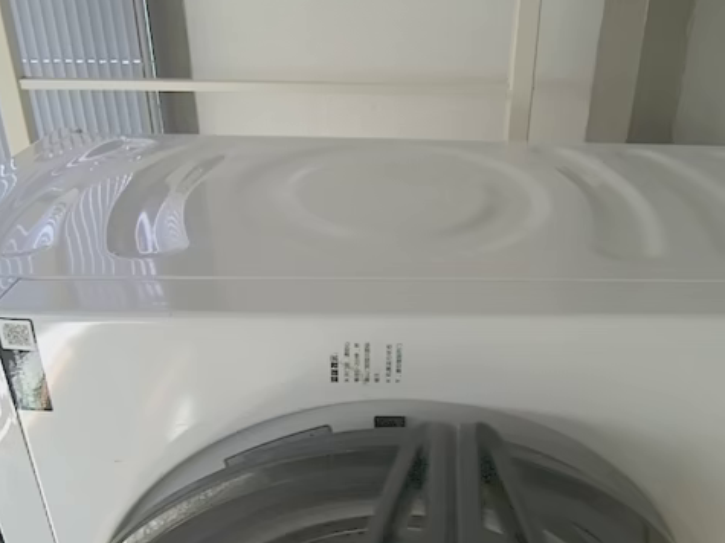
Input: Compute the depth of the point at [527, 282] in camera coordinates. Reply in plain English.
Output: The distance from the camera to the point at [527, 282] is 476 mm.
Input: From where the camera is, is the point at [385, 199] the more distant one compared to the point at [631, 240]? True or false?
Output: true
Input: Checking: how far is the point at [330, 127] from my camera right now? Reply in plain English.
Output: In this image, the depth of the point at [330, 127] is roughly 1263 mm.
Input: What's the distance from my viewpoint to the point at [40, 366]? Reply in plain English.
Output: Looking through the camera, the point at [40, 366] is about 467 mm away.
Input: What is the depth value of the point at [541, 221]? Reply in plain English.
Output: In camera coordinates, the point at [541, 221] has a depth of 567 mm.
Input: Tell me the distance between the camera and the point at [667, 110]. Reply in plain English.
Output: Seen from the camera, the point at [667, 110] lies at a depth of 1120 mm.
